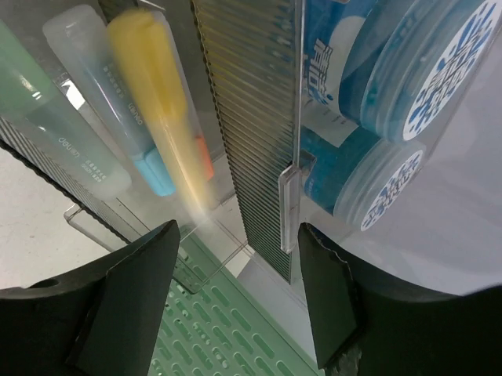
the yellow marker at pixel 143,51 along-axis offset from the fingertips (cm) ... 4
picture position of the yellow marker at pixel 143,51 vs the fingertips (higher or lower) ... higher
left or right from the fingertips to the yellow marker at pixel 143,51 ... left
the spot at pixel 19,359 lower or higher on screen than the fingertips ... lower
